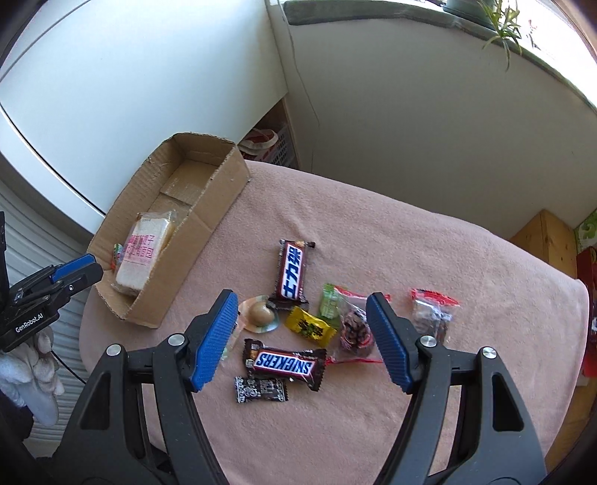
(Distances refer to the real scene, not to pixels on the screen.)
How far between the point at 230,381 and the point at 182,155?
0.358 meters

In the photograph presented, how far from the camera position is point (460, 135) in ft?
1.509

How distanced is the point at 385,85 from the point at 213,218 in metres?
0.520

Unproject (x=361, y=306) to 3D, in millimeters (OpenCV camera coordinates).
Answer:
(55, 61, 192)

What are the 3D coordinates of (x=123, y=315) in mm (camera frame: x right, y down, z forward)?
(-188, 85, 183)

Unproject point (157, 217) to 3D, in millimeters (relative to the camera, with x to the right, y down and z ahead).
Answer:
(-180, -24, 253)

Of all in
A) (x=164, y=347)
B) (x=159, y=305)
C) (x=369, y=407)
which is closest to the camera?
(x=164, y=347)

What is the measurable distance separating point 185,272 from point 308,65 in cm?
59.2

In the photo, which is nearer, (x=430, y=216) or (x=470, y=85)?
(x=430, y=216)

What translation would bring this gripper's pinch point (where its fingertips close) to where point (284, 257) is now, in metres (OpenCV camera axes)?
(-0.016, -0.016, 0.099)

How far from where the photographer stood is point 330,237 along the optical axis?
252 millimetres

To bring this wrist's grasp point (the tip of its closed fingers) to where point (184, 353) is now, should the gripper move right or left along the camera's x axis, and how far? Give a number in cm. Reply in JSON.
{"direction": "left", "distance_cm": 4.2}

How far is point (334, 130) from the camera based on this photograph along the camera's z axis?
0.676m

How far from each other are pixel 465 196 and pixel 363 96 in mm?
455

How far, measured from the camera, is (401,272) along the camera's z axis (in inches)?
8.70

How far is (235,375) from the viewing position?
199 millimetres

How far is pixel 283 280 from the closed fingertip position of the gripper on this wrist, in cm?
9.1

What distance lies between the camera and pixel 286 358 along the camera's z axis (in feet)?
0.618

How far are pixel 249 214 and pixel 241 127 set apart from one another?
1.244ft

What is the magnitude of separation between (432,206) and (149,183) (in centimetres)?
84.2

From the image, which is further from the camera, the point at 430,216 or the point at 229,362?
the point at 430,216

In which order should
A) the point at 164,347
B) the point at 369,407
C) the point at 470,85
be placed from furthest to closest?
the point at 470,85 > the point at 369,407 > the point at 164,347

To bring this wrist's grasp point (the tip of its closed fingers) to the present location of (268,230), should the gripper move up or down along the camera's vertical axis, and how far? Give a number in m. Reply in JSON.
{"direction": "up", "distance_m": 0.044}

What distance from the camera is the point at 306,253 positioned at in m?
0.233

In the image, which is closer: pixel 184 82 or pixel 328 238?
pixel 328 238

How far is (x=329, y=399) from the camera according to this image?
0.177 metres

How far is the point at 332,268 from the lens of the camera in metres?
0.236
